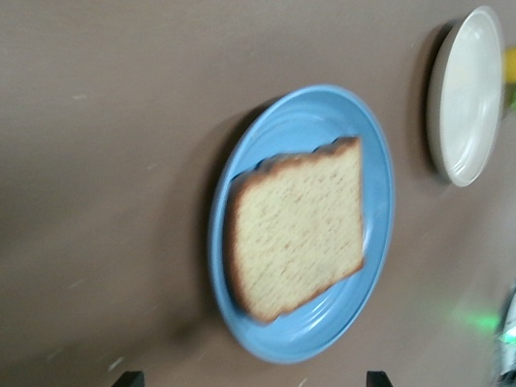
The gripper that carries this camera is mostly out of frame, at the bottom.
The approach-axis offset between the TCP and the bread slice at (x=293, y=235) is 10 cm.
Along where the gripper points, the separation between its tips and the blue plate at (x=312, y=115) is 12 cm.
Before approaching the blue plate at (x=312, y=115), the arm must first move 3 cm right and 14 cm up.
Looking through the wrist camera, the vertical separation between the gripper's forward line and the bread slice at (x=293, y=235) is 5 cm up.
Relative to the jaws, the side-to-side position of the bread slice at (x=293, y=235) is 2 cm right.
